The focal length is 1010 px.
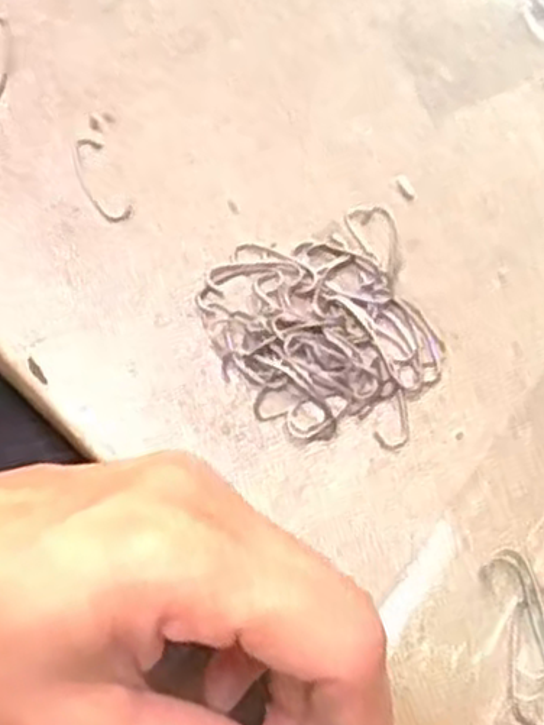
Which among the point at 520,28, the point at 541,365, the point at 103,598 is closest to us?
the point at 103,598

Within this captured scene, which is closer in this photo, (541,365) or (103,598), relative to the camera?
(103,598)

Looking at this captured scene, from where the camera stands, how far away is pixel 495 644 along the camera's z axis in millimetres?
334

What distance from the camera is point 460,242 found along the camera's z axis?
373 millimetres

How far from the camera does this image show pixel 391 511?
34.9 centimetres

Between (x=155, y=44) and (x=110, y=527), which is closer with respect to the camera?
(x=110, y=527)

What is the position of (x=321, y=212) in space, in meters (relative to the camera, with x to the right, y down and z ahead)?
(0.018, -0.056, 0.375)

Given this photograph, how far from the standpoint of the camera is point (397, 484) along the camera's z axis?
13.85 inches

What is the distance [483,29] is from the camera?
401 millimetres

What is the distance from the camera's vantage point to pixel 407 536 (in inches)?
13.63

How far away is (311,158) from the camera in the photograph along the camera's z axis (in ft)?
1.251

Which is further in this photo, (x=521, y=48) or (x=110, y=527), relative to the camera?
(x=521, y=48)

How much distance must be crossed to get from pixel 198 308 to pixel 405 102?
0.115m

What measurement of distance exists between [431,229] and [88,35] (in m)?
0.155

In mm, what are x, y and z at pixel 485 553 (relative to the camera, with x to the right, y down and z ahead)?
(72, 65, 344)

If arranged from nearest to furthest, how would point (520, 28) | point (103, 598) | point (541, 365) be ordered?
point (103, 598), point (541, 365), point (520, 28)

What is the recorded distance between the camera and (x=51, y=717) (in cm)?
19.4

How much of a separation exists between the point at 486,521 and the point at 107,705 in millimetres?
186

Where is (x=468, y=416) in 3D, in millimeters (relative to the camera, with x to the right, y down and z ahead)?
(69, 19, 360)

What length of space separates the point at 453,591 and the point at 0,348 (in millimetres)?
179

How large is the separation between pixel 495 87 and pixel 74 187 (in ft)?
0.546

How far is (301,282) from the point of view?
36.9 centimetres

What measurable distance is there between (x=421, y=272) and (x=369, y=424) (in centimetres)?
6.0
